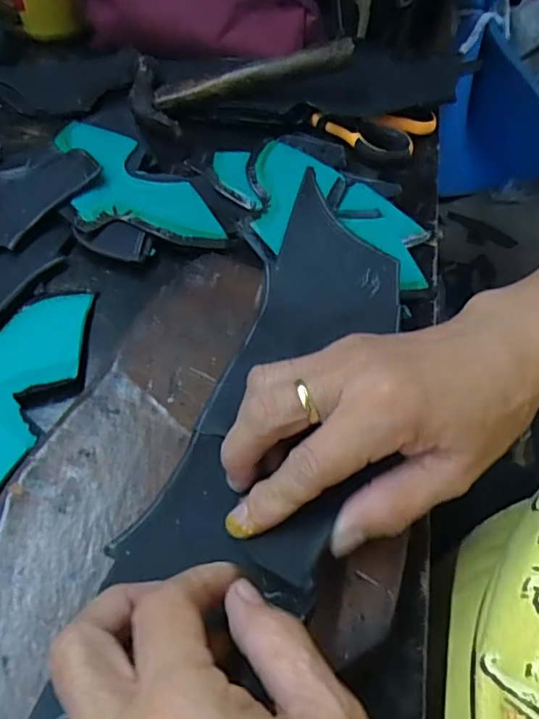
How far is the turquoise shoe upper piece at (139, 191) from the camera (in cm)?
41.1
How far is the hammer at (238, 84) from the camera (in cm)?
46.8
